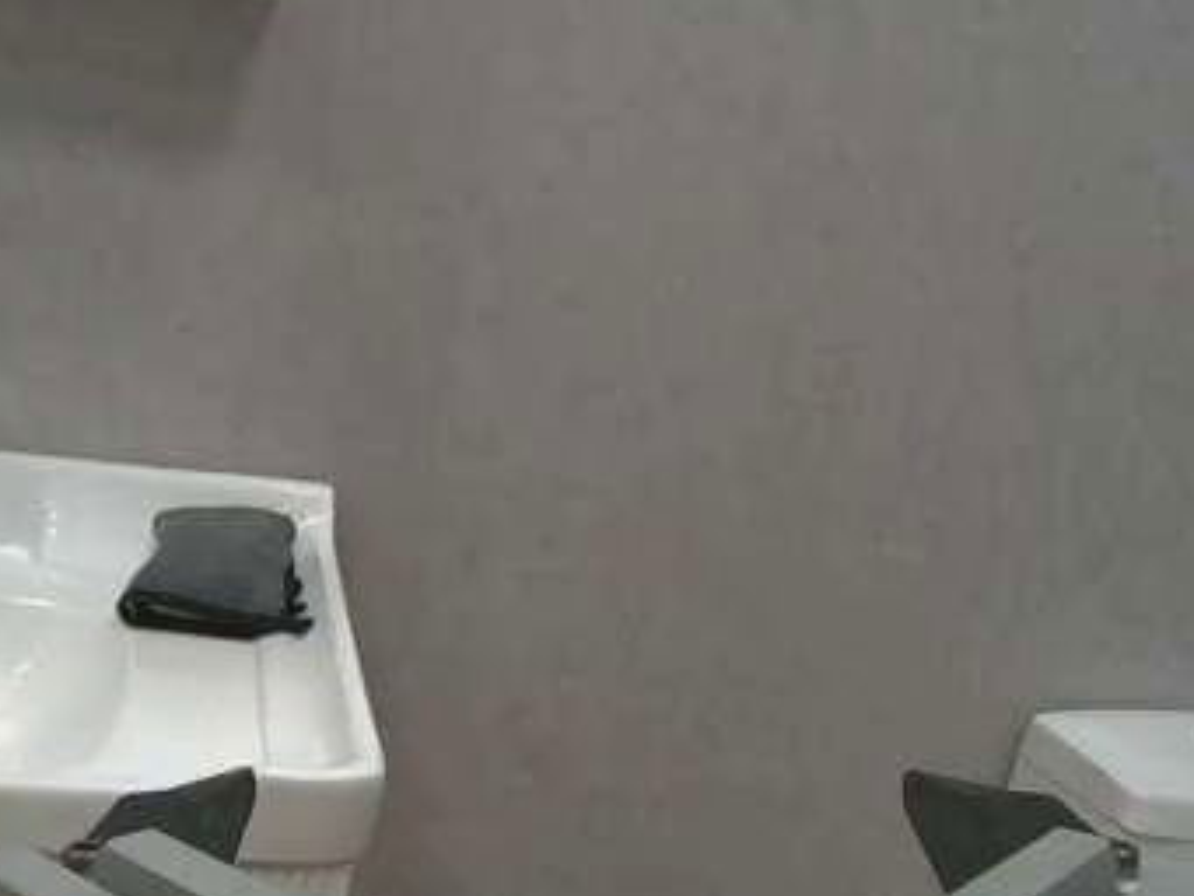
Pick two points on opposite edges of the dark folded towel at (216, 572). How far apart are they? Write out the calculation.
Physical size ≈ 10.7 cm
Edges: (138, 572), (295, 572)
Apparent size = 295 - 138 = 157 px
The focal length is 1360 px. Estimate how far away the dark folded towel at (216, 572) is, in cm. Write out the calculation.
Distance from the camera = focal length * physical size / apparent size = 1360 * 10.7 / 157 = 92.7 cm
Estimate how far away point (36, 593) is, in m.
0.951
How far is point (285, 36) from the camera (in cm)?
98.4
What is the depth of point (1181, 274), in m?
1.166
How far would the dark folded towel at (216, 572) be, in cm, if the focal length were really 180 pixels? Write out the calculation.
Distance from the camera = focal length * physical size / apparent size = 180 * 10.7 / 157 = 12.3 cm
